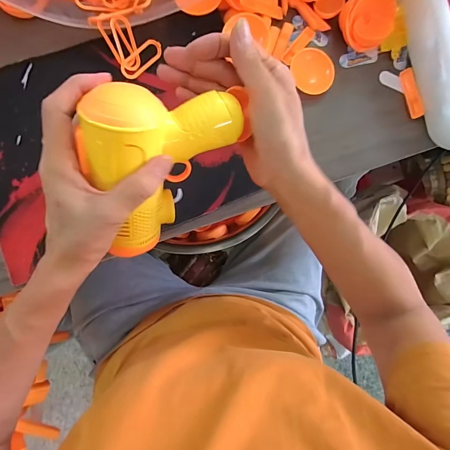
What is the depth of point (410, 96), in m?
0.373
